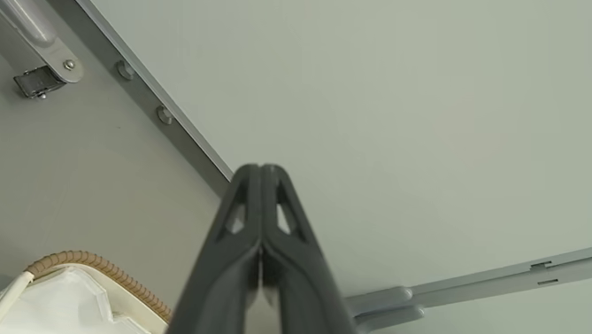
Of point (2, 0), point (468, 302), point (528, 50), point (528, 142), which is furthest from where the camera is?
point (468, 302)

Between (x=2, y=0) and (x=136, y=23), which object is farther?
(x=136, y=23)

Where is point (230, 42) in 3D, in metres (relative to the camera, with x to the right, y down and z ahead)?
(-0.094, -0.182, 0.619)

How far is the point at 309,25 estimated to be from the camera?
59.0cm

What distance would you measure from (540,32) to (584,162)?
235 mm

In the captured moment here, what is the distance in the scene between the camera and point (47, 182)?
53.5cm

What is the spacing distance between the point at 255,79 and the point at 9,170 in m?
0.359

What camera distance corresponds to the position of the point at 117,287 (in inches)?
16.66

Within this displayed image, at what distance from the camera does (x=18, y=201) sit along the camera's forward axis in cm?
49.4

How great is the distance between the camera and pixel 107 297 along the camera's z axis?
1.403ft

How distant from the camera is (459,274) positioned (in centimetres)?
87.5

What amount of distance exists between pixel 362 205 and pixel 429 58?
0.296m

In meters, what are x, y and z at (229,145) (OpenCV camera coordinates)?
(-0.114, -0.037, 0.741)

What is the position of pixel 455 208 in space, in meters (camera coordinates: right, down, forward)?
(0.270, 0.070, 0.770)

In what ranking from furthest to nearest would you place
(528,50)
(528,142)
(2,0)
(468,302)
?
(468,302) > (528,142) > (528,50) > (2,0)

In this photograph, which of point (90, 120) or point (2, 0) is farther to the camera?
point (90, 120)

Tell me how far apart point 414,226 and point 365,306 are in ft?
0.821

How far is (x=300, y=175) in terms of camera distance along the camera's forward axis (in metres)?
0.763

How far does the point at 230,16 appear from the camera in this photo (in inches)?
23.39

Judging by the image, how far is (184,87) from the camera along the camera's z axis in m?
0.675

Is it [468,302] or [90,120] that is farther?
[468,302]

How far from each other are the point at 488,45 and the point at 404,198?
28.7cm

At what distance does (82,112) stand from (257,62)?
10.90 inches
